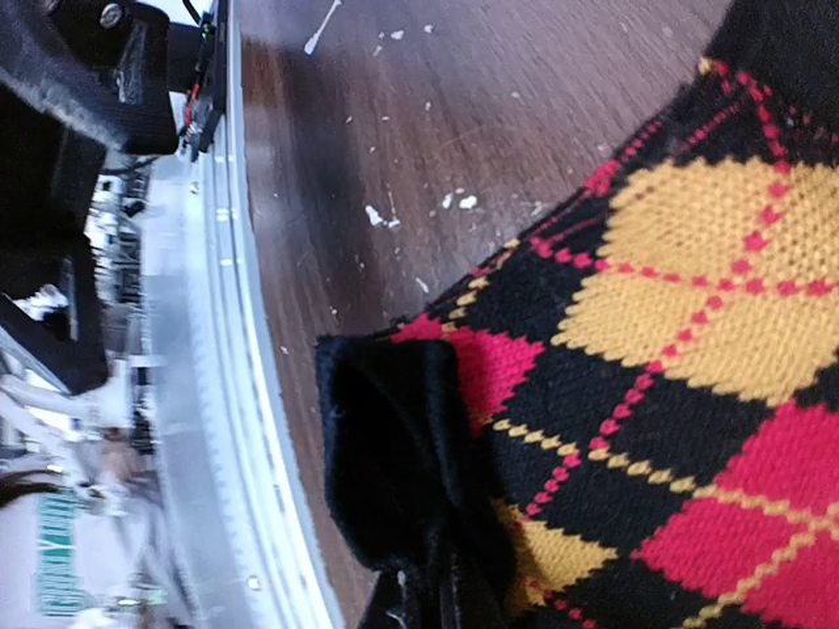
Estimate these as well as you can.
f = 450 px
**Is the argyle sock positioned to the left or right of the gripper in this frame?**
right

**Tell me how far into the scene the argyle sock sits, measured from the camera. Give it in cm.**
5.9

**In the tool frame, what's the up-or-down component of the offset to the argyle sock from the tool axis, in cm? Positive means up.**
5.9

